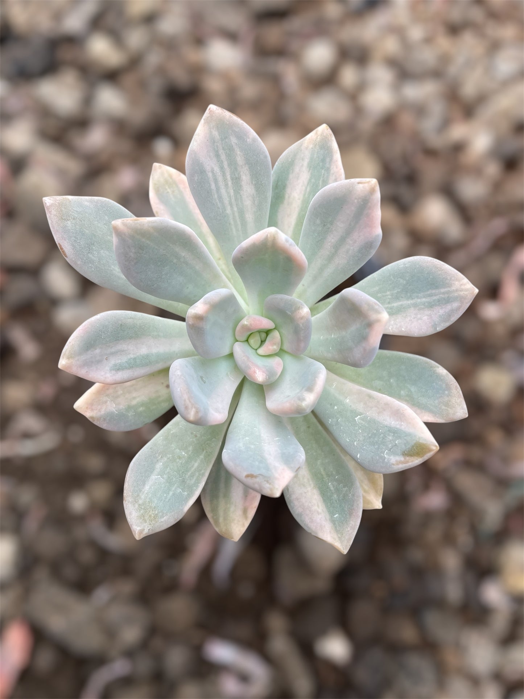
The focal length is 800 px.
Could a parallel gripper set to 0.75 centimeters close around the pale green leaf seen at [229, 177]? Nope
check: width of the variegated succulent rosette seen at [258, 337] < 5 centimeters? Nope
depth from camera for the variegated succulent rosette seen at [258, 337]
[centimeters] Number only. 19.0
